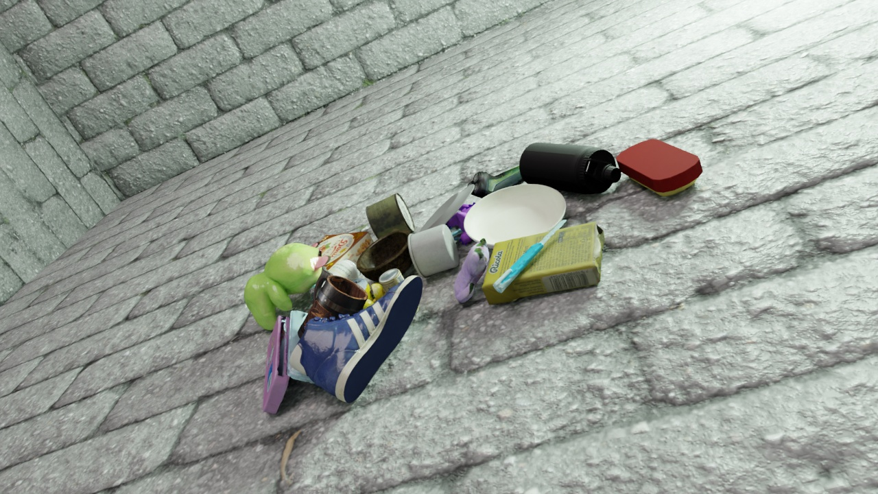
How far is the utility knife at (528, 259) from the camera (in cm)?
94.2
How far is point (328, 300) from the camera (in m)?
1.01
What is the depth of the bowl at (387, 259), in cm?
119.7
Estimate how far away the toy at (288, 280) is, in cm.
125.1
